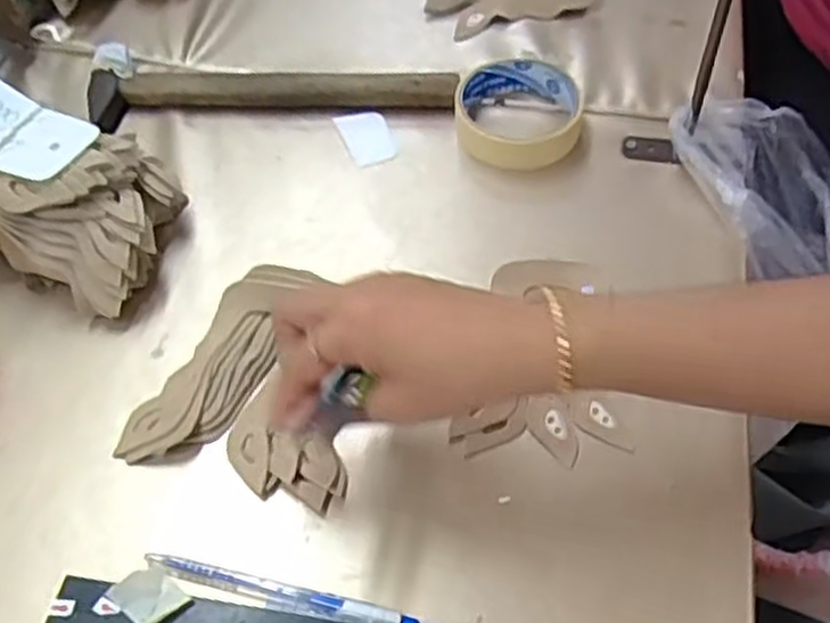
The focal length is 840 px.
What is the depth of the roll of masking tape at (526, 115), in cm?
58.4
